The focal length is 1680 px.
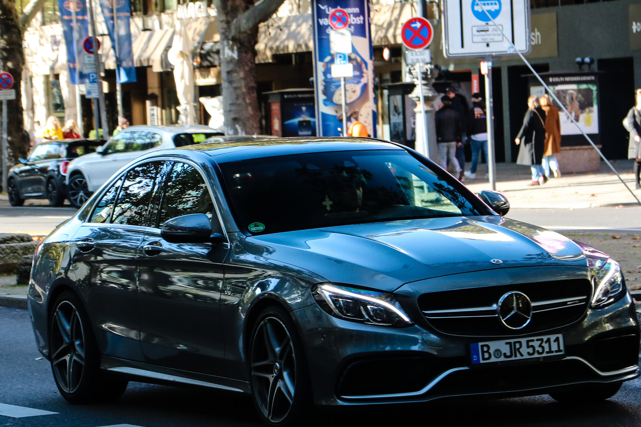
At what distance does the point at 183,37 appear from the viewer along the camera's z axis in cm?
5687

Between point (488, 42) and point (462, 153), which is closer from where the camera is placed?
point (488, 42)

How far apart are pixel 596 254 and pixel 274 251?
1.62 metres

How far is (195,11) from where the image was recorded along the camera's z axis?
187 feet

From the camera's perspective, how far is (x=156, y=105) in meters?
60.9

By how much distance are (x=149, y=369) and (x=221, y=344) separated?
2.85 feet

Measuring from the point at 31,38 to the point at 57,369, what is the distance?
182 ft

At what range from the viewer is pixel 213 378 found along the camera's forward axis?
884 cm

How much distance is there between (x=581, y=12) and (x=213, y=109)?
16.2 metres

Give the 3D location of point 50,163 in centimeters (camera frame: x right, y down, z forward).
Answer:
(-606, -111, 3769)

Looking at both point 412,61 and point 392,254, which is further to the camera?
point 412,61

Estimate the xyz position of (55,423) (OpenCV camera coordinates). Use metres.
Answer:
(-1.48, 1.17, 9.33)

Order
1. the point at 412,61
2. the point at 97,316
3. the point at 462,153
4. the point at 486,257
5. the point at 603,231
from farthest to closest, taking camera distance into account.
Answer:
the point at 462,153 > the point at 412,61 > the point at 603,231 > the point at 97,316 > the point at 486,257

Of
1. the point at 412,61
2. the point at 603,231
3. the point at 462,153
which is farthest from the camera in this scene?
the point at 462,153

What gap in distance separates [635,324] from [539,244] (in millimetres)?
624

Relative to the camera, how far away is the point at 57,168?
37.4m

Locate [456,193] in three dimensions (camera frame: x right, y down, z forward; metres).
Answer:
(0.75, -0.11, 9.31)

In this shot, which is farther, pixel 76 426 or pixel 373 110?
pixel 373 110

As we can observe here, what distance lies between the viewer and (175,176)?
956 centimetres

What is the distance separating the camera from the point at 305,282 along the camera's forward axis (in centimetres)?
804

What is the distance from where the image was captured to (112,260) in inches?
383

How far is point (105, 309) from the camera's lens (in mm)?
9784

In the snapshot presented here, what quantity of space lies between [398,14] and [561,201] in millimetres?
20974
